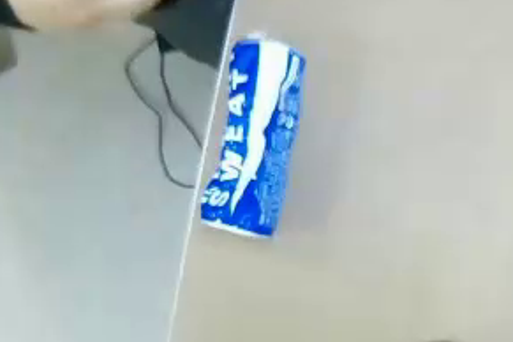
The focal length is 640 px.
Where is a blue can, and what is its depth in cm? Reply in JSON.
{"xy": [242, 203], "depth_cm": 40.2}
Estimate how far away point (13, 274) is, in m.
1.45
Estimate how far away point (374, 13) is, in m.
0.43
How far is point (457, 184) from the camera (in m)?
0.43
